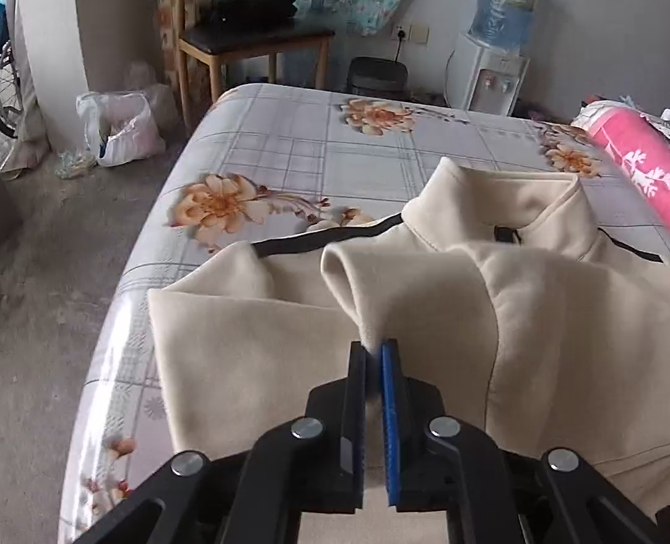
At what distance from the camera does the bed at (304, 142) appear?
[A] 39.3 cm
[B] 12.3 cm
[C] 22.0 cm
A
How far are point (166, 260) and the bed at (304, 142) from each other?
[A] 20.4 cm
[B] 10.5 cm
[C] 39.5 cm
A
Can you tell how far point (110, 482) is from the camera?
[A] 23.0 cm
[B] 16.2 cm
B
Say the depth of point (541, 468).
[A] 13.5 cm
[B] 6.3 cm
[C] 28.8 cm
B
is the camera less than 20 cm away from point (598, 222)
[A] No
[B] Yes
A
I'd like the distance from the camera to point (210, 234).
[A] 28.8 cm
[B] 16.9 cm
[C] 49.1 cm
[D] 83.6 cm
A
